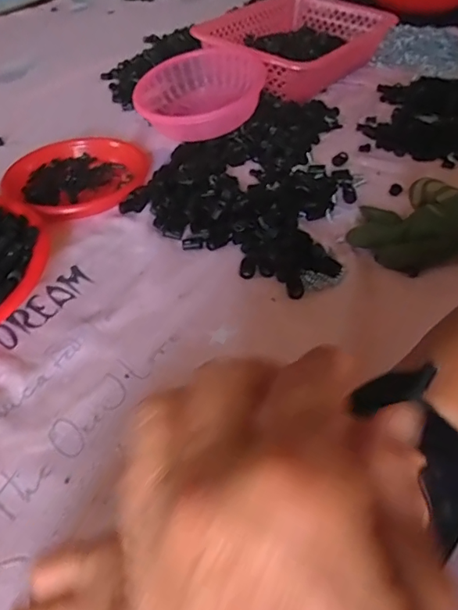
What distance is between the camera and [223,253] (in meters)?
0.483

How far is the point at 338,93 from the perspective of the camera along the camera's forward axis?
741 millimetres

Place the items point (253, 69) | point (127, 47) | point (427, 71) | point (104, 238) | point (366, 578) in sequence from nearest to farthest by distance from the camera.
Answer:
point (366, 578), point (104, 238), point (253, 69), point (427, 71), point (127, 47)

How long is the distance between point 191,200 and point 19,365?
0.801 ft

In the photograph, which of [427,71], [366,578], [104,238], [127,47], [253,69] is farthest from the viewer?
[127,47]

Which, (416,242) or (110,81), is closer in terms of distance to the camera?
(416,242)

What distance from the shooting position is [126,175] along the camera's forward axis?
23.03 inches

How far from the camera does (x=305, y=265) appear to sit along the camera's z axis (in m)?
0.470

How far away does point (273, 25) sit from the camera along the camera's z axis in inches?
32.97

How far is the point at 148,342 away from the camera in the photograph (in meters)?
0.409

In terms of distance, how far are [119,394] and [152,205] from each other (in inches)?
9.12

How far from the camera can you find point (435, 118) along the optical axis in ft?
2.198

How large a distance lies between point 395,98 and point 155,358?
540 mm

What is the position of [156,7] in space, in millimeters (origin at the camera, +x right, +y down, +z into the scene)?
(-168, -691, 1125)

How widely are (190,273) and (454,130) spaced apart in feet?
1.418

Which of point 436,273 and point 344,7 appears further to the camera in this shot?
point 344,7

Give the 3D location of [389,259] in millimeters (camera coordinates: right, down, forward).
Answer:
(145, -42, 469)

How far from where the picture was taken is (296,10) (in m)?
0.858

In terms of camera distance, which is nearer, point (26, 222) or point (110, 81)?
point (26, 222)

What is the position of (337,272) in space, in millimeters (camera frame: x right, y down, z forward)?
(96, -30, 462)

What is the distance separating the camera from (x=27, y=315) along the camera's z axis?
1.417 feet

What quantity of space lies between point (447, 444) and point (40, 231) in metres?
0.378

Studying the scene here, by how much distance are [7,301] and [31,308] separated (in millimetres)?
33
